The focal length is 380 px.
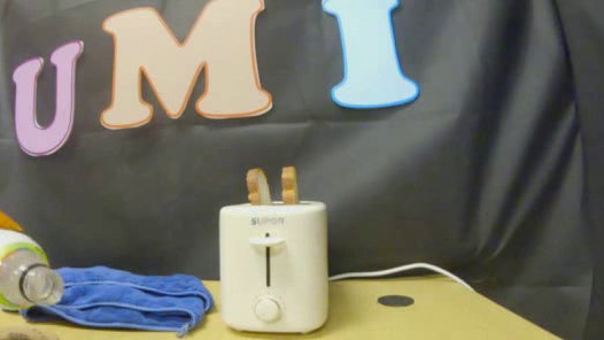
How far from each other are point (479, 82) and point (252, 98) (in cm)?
47.2

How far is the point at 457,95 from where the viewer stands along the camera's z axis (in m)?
0.664

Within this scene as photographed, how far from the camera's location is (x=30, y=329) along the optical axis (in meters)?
0.332

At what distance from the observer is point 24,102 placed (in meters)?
0.786

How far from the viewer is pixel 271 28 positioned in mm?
781

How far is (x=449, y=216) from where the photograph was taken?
26.00 inches

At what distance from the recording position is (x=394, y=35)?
2.419ft

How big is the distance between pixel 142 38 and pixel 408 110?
0.634 m

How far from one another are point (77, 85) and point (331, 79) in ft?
2.031

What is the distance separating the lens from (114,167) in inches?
30.07

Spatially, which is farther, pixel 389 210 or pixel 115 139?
pixel 115 139

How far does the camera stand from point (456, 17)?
27.50 inches

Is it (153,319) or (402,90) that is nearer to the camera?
(153,319)

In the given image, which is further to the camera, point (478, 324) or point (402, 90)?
point (402, 90)

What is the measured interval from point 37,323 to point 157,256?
1.317 ft

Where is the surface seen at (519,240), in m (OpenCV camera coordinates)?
(0.431, 0.145, 0.621)

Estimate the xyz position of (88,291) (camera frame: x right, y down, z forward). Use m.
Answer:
(-0.306, 0.194, 0.438)

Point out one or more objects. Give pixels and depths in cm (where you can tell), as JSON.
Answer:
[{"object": "white toaster", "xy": [273, 267], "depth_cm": 41.2}, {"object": "folded blue towel", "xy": [123, 299], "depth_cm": 43.2}, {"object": "white cord", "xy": [399, 270]}]
